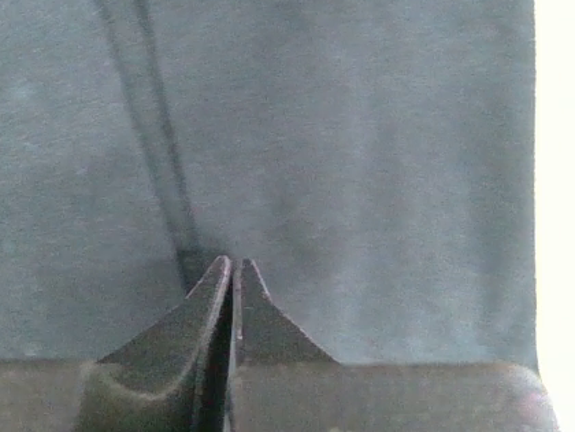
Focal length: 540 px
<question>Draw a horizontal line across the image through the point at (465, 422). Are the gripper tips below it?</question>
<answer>No.</answer>
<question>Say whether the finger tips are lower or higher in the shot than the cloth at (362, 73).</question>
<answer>Lower.</answer>
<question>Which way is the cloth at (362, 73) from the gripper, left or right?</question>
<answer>Right.</answer>
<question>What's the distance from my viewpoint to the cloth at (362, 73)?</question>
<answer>16.0 centimetres.</answer>
